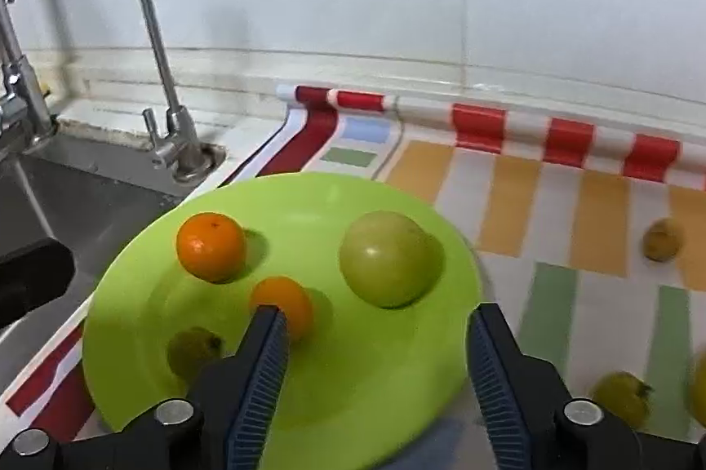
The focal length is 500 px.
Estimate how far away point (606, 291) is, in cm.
26.5
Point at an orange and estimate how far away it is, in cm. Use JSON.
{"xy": [208, 240], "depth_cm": 27.2}
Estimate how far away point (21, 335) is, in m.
0.27
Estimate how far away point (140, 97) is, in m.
0.52
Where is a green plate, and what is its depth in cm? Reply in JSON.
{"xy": [371, 376], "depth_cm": 22.6}
